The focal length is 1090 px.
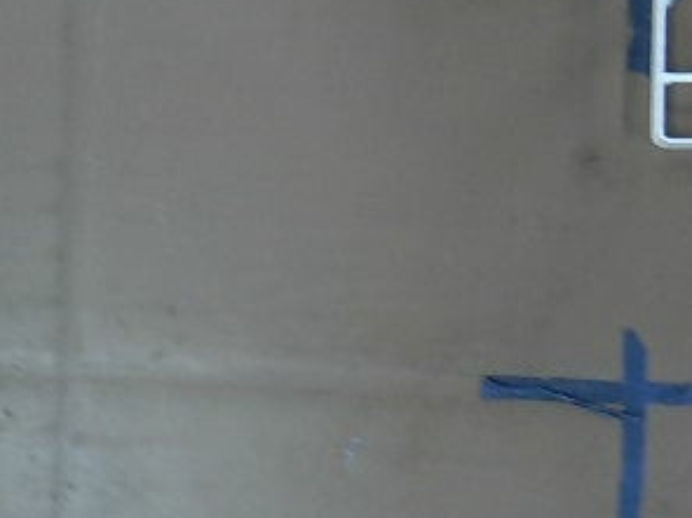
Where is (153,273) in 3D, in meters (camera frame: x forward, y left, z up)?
(0.489, 0.087, -0.006)

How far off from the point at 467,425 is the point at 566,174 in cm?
11.6

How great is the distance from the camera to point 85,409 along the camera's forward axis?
48.8 cm

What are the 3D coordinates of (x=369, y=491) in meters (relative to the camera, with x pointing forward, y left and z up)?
(0.478, -0.010, -0.102)

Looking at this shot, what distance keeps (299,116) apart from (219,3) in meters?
0.063

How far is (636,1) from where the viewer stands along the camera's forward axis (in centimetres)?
48.1

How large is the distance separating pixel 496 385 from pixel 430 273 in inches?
2.22

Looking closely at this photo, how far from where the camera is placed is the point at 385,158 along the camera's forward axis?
0.485 m

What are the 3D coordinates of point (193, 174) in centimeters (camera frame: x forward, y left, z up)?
(49.0, 6.9, 3.8)

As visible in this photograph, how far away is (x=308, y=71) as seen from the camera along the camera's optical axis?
1.606 ft

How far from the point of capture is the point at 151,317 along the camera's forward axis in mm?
488

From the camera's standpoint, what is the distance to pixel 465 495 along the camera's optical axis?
47.5cm

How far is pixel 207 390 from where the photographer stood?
48.5 centimetres

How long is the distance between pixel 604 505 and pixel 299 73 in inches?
9.03

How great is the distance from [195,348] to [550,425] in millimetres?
158

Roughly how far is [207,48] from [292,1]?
4.3 centimetres

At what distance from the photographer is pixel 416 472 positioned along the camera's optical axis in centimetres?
47.7

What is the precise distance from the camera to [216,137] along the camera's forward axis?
49.1 cm
